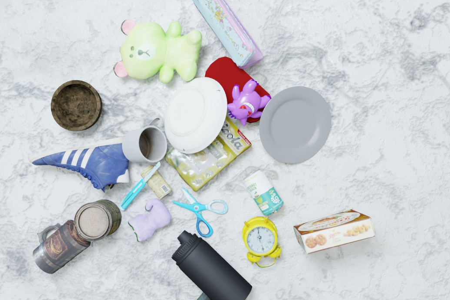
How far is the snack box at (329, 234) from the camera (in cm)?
86.0
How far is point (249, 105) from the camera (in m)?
0.859
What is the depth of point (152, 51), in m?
0.882
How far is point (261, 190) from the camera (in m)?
0.894
